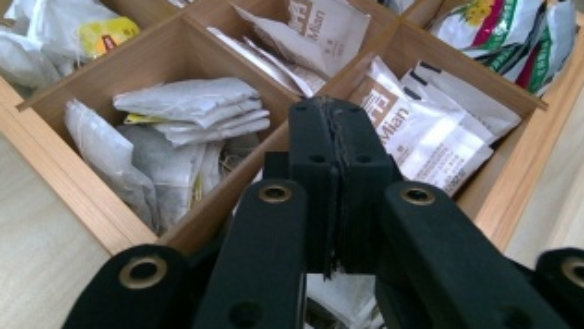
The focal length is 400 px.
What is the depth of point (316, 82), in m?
0.197
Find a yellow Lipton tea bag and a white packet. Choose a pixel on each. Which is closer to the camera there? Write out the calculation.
Yellow Lipton tea bag: at (104, 34), depth ≈ 17.4 cm
White packet: at (104, 145), depth ≈ 13.4 cm
Depths: 13.4 < 17.4
Closer: white packet
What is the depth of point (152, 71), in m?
0.175
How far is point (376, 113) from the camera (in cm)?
17.8
